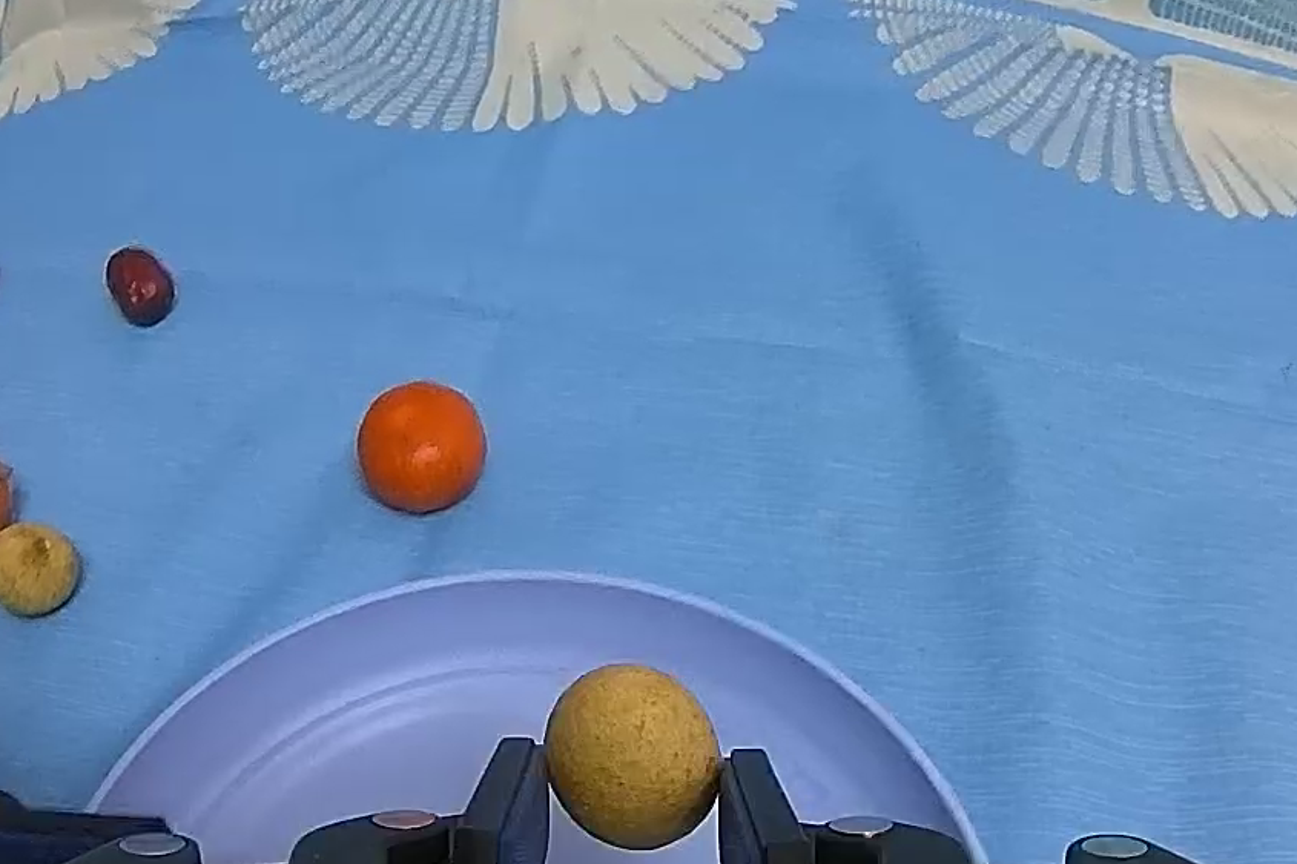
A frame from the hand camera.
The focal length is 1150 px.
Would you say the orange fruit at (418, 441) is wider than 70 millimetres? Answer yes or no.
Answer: no
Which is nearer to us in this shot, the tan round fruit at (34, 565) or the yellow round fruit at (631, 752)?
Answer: The yellow round fruit is nearer.
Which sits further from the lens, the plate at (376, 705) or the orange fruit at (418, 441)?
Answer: That would be the orange fruit.
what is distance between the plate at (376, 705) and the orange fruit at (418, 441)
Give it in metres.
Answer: ~0.079 metres
